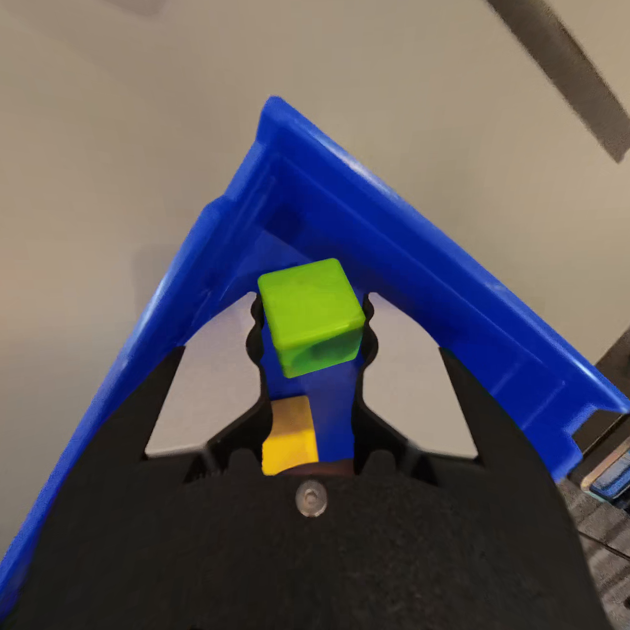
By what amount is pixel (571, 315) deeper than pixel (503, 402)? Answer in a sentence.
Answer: The extra depth of pixel (571, 315) over pixel (503, 402) is 66 millimetres.
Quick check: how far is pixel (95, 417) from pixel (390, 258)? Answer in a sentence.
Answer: The distance separating pixel (95, 417) and pixel (390, 258) is roughly 141 millimetres.
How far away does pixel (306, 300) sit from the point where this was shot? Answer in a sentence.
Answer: From where the picture was taken, pixel (306, 300) is about 117 millimetres away.
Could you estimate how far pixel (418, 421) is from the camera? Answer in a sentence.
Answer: As far as I can tell, pixel (418, 421) is 67 millimetres from the camera.
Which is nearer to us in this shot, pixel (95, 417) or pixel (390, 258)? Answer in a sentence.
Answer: For pixel (95, 417) versus pixel (390, 258), closer to the camera is pixel (95, 417).
